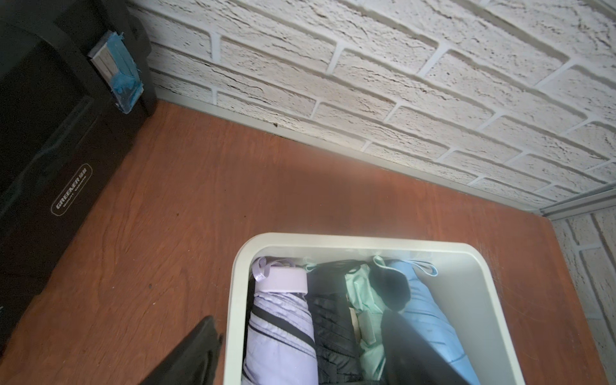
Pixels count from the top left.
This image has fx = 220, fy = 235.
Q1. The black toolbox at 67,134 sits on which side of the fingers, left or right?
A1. My answer: left.

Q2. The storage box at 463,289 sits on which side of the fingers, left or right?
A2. My answer: right.

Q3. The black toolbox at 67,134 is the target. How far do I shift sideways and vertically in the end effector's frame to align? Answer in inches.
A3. It's 9 in left and 2 in up.

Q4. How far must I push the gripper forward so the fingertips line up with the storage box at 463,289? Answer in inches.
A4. Looks like 5 in.

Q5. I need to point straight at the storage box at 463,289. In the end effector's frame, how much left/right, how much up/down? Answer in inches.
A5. It's 8 in right and 5 in down in the gripper's frame.

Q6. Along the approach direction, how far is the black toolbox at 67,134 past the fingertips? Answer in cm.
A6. 15 cm in the pointing direction.

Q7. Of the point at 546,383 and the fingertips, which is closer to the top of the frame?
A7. The fingertips are nearer the top of the frame than the point at 546,383.

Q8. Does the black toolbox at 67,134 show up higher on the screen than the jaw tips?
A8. Yes.

